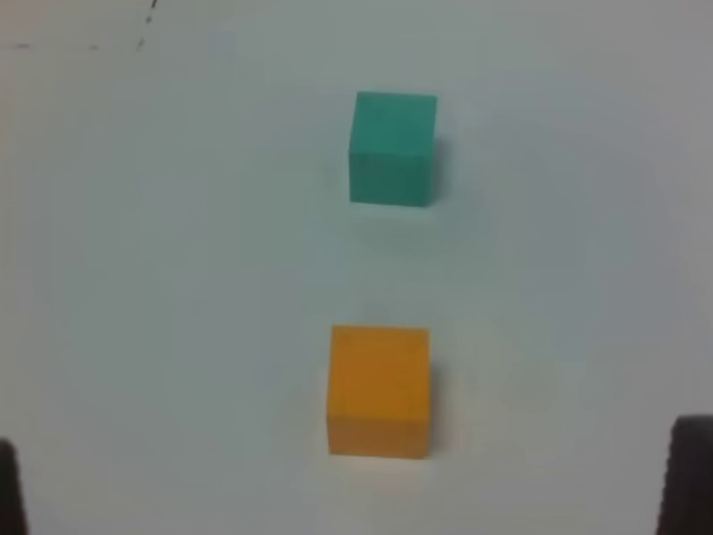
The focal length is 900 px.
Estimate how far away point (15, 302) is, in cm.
42.8
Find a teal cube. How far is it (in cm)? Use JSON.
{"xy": [395, 124], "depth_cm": 43.8}
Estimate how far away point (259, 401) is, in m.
0.39
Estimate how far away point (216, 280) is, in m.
0.43
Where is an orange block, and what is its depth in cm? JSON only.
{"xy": [379, 380], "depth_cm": 35.6}
